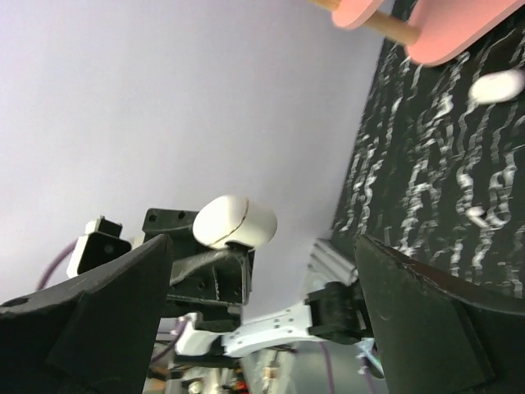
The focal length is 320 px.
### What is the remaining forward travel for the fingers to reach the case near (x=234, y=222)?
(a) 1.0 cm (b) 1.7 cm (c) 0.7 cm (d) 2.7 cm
d

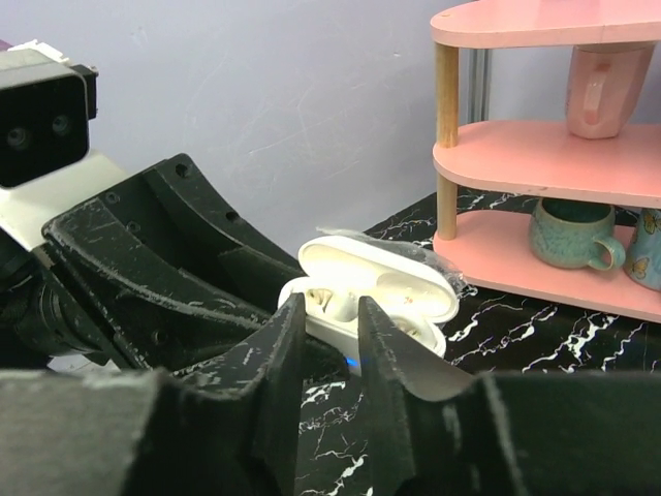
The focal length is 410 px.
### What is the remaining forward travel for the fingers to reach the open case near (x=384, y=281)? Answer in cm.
1.0 cm.

